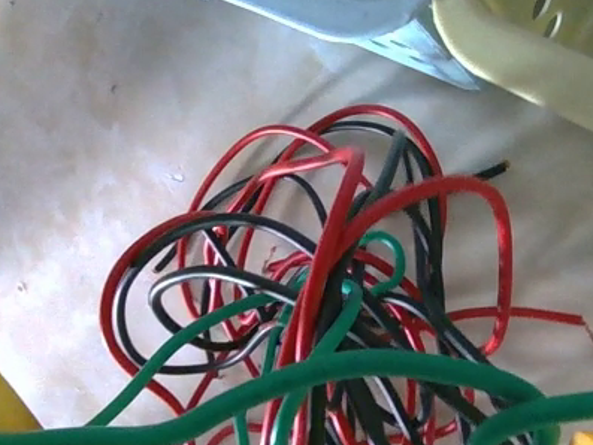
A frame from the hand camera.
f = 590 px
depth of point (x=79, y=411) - 26.6 centimeters
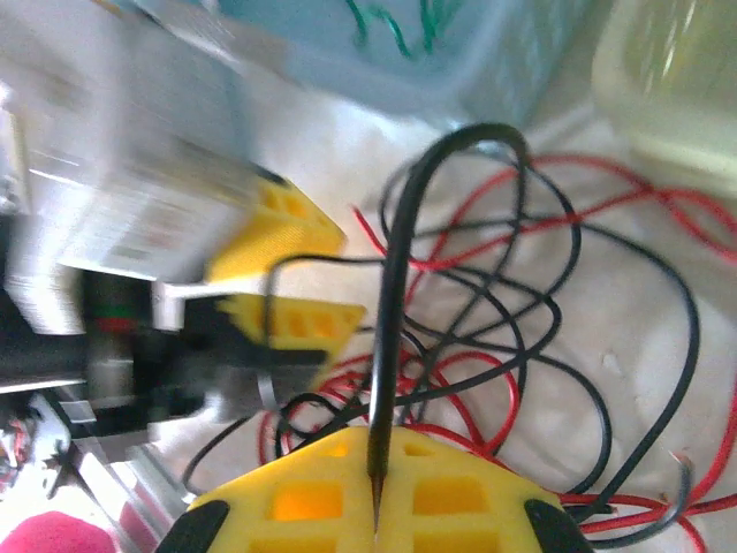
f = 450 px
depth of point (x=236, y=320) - 13.9 centimeters
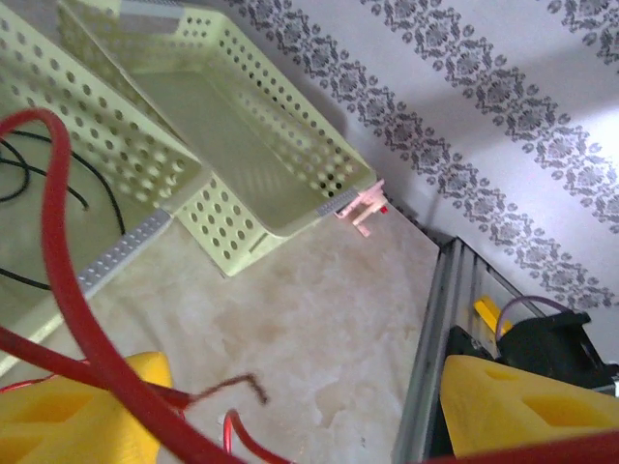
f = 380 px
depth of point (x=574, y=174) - 53.9 centimeters
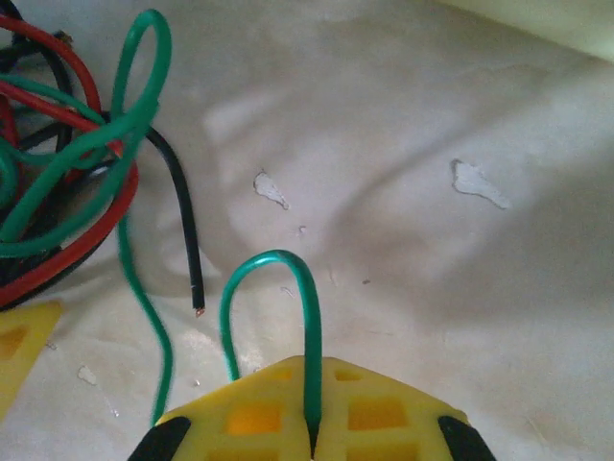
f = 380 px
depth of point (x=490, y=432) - 9.6 centimeters
